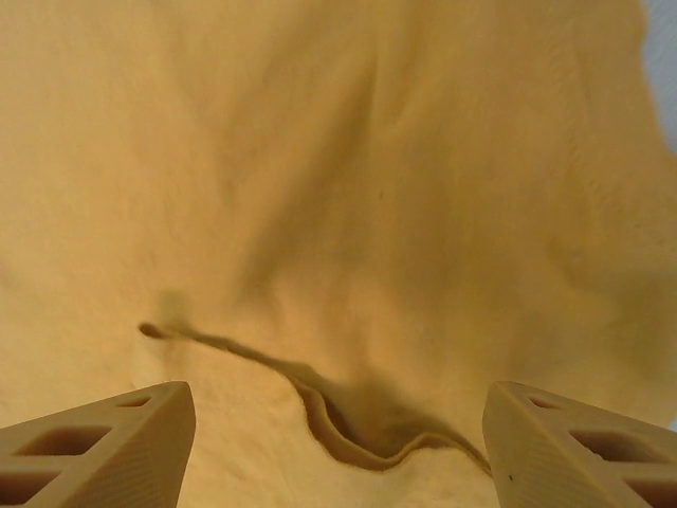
Input: Compare the depth of point [35, 243] and point [586, 285]. Which is farther?
Output: Ranking point [35, 243] and point [586, 285] by depth, the farther comes out as point [35, 243].
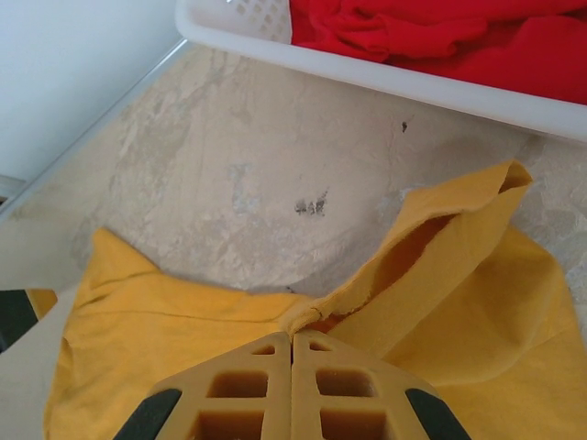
Input: Compare the depth of point [200, 89] and point [399, 97]. Which is farther?
Output: Ranking point [200, 89] and point [399, 97] by depth, the farther comes out as point [200, 89].
